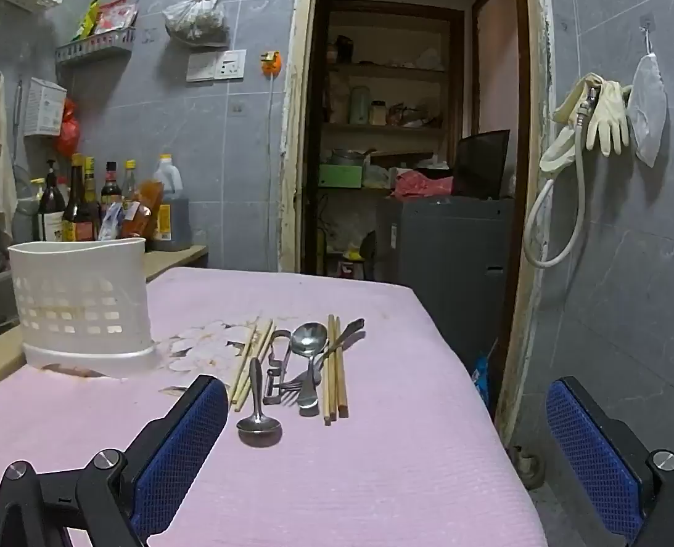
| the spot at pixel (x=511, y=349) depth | 44.6in. |
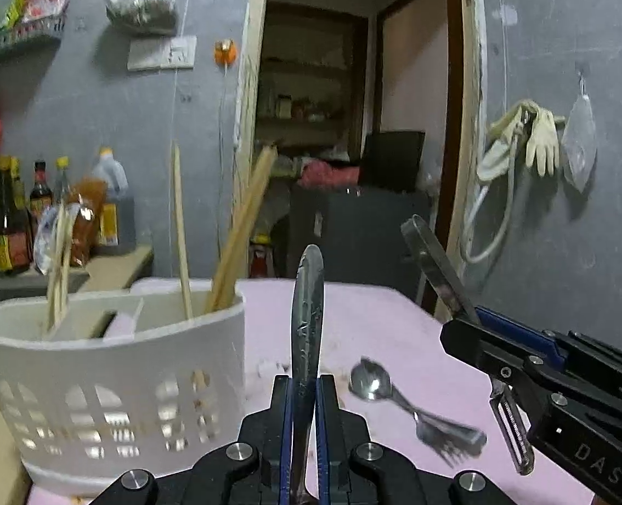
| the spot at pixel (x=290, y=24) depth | 75.7in. |
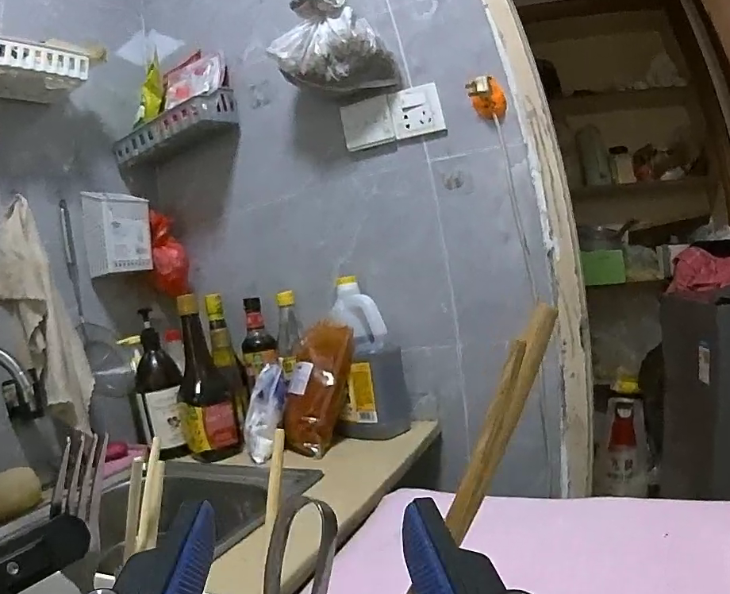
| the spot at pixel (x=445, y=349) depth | 30.7in. |
